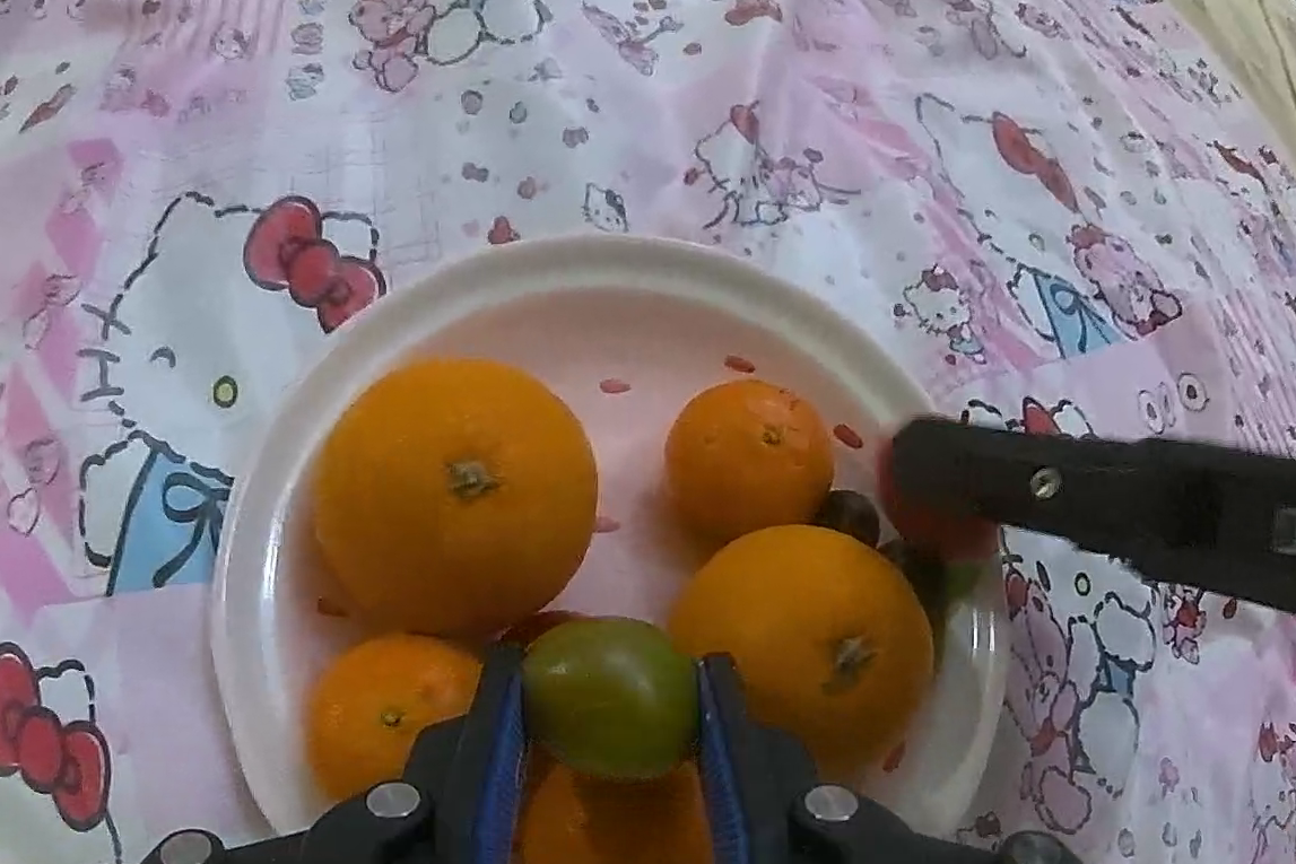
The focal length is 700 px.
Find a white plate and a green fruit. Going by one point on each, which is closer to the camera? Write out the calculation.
White plate: pixel (662, 317), depth ≈ 19.5 cm
Green fruit: pixel (612, 695), depth ≈ 10.5 cm
Depths: 10.5 < 19.5
Answer: green fruit
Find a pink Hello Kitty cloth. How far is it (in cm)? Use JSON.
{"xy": [293, 48], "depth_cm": 22.4}
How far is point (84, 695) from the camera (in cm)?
12.8
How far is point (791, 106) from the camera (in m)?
0.25
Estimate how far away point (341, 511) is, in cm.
13.6
